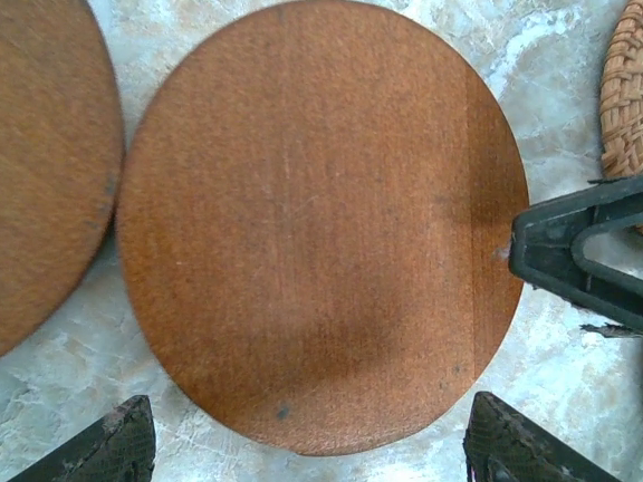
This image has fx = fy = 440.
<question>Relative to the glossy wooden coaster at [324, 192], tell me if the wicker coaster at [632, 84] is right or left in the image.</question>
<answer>Right</answer>
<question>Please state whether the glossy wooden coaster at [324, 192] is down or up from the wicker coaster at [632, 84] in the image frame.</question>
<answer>Down</answer>
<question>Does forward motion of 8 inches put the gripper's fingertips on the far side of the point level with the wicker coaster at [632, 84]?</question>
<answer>Yes</answer>
